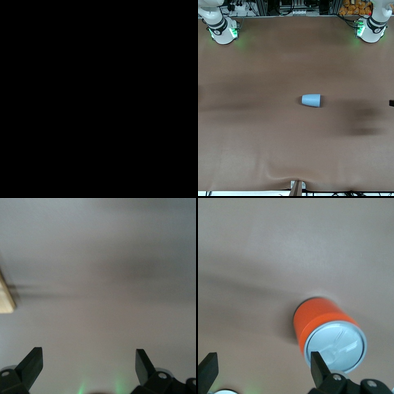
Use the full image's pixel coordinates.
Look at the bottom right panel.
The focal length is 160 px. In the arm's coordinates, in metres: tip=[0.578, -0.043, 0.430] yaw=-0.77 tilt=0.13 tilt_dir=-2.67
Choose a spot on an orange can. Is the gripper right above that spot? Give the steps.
Orange can: pixel (323, 320)
Spot straight below the gripper: (275, 284)
Gap right in the picture ≈ 0.132 m
Gap up in the picture ≈ -0.066 m
Picture right, in the arm's axes = (cos(yaw), sin(yaw)) = (cos(-0.77), sin(-0.77)) = (0.718, -0.696)
Picture up, in the arm's axes = (-sin(yaw), cos(yaw)) = (0.696, 0.718)
Move = gap right × picture right + gap up × picture up = 0.132 × (0.718, -0.696) + (-0.066) × (0.696, 0.718) = (0.049, -0.139) m
New position = tip + move = (0.578, -0.043) + (0.049, -0.139) = (0.627, -0.182) m
Distance to move = √(0.049² + (-0.139)²) = 0.147 m
Lined up (within 0.02 m)? 0.147 ≥ 0.02, so no
